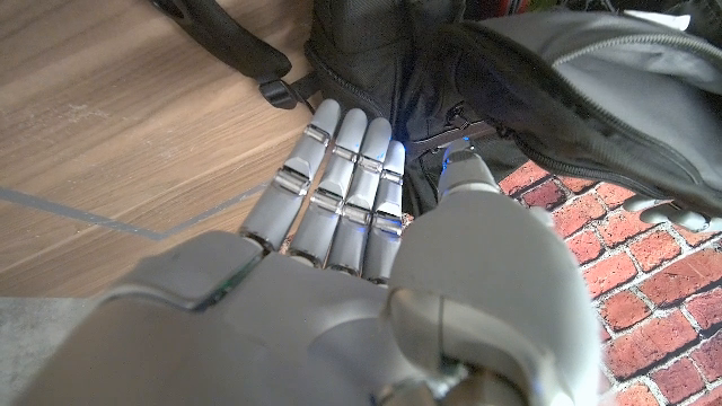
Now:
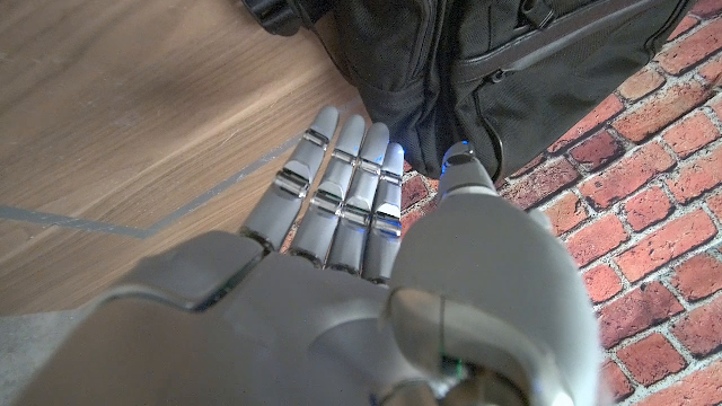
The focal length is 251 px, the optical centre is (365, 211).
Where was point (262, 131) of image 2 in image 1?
[264, 164]
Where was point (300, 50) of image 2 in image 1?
[297, 112]
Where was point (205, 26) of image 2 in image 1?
[233, 99]
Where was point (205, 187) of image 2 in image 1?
[214, 203]
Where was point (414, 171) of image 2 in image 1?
hidden
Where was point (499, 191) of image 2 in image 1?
hidden
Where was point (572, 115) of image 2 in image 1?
[499, 171]
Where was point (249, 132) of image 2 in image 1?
[255, 164]
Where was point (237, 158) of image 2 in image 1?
[243, 182]
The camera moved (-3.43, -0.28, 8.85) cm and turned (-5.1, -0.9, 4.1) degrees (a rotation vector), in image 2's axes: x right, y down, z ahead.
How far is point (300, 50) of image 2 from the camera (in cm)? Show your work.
In image 1: (297, 112)
Lens distortion: small, but non-square pixels can throw off triangulation
Estimated depth ~ 24.8 cm
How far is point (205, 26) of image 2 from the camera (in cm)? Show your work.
In image 1: (233, 99)
Lens distortion: small, but non-square pixels can throw off triangulation
Estimated depth ~ 19.5 cm
